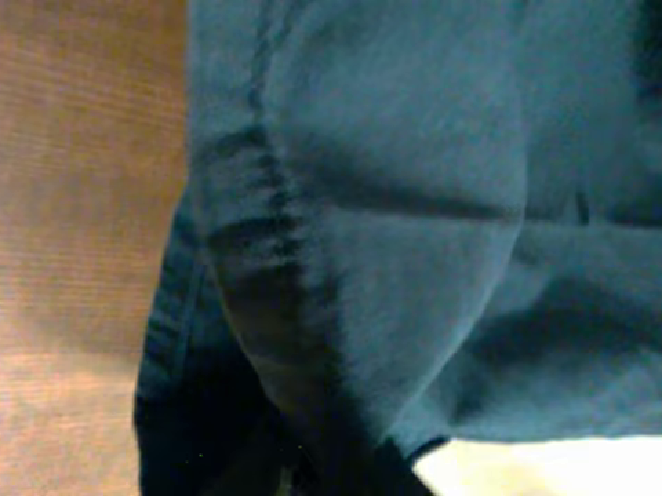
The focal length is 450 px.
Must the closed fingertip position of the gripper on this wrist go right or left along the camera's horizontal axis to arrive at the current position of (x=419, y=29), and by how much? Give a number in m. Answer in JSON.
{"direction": "right", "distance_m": 0.030}

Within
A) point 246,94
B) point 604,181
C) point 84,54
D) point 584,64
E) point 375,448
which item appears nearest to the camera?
point 375,448

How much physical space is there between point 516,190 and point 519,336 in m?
0.065

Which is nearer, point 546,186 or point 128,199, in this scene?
point 128,199

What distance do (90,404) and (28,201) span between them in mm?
64

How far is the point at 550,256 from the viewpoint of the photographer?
0.192 metres

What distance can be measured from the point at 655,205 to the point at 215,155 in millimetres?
193

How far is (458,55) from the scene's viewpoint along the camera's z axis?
15.0 centimetres

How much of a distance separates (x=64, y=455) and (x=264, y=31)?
0.141 metres

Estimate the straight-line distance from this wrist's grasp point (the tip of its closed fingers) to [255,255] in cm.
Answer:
5.3

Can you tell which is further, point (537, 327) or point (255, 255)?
point (537, 327)

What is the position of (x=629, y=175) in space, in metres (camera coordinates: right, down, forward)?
(0.128, -0.031, 0.191)

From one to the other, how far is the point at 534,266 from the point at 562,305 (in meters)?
0.026

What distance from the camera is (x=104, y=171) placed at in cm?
11.7

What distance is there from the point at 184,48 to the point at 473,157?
0.103 metres

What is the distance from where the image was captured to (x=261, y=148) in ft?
0.437

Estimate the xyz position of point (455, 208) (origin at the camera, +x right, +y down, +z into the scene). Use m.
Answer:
(0.045, -0.014, 0.163)

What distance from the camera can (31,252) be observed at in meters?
0.115

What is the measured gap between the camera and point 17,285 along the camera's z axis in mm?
116

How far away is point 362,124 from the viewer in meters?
0.144

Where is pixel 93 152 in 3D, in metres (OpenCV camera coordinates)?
(-0.062, -0.025, 0.115)

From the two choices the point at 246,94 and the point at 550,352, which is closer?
the point at 246,94

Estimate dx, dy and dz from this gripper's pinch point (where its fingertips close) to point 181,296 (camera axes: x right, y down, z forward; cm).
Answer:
(-4.2, -2.0, 3.5)

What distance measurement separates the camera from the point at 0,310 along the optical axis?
0.116 meters

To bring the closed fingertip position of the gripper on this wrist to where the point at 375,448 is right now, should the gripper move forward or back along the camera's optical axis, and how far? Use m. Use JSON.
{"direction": "back", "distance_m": 0.030}

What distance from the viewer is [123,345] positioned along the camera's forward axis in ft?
0.440

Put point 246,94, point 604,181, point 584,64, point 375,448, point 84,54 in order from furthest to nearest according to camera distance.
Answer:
point 604,181
point 584,64
point 246,94
point 84,54
point 375,448
